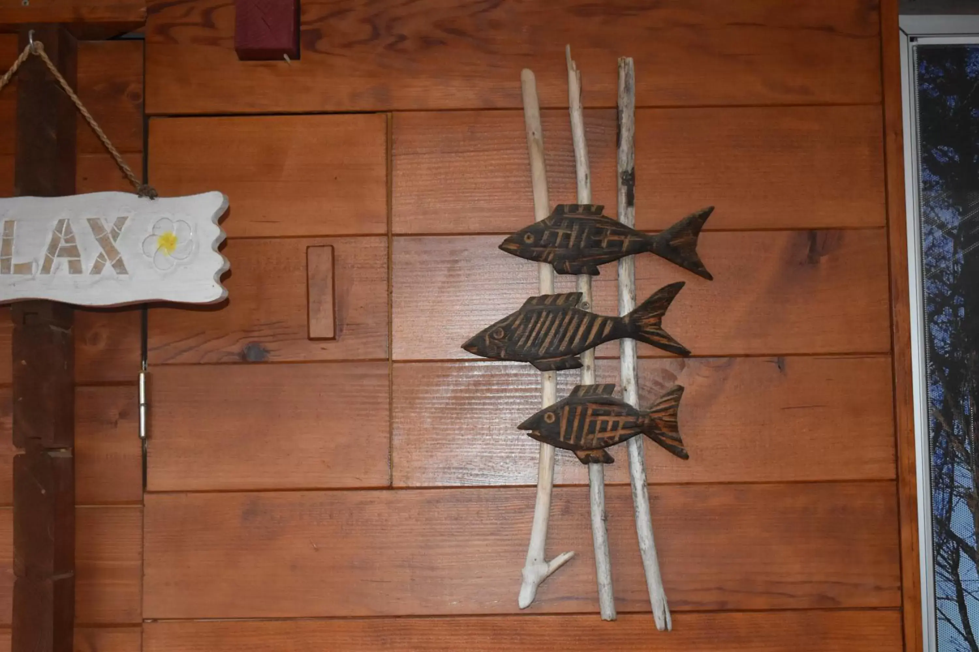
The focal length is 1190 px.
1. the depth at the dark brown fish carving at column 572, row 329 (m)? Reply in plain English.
In this image, the depth of the dark brown fish carving at column 572, row 329 is roughly 1.382 m.
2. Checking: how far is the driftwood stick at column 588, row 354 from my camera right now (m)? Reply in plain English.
The range from the camera to the driftwood stick at column 588, row 354 is 1.391 m.
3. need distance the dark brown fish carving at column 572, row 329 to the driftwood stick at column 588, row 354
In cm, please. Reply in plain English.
From the dark brown fish carving at column 572, row 329 to the driftwood stick at column 588, row 354 it is 3.6 cm.
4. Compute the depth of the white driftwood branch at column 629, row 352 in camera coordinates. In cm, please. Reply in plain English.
From the viewpoint of this photo, the white driftwood branch at column 629, row 352 is 139.2 cm away.
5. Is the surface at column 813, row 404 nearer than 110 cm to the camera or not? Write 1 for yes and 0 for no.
0
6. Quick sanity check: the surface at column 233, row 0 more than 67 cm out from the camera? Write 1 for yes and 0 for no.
1
